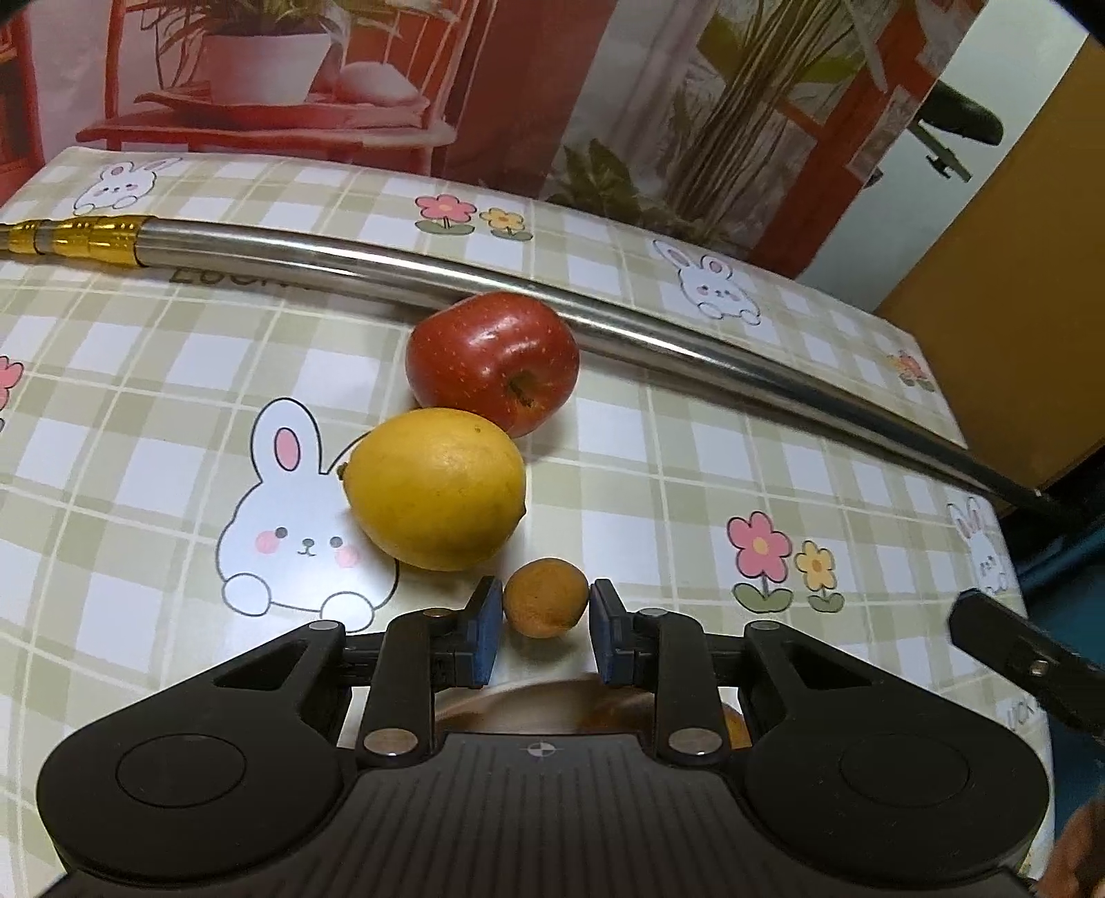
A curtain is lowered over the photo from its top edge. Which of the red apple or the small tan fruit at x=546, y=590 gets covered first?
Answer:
the red apple
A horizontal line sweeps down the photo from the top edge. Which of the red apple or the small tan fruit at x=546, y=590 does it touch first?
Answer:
the red apple
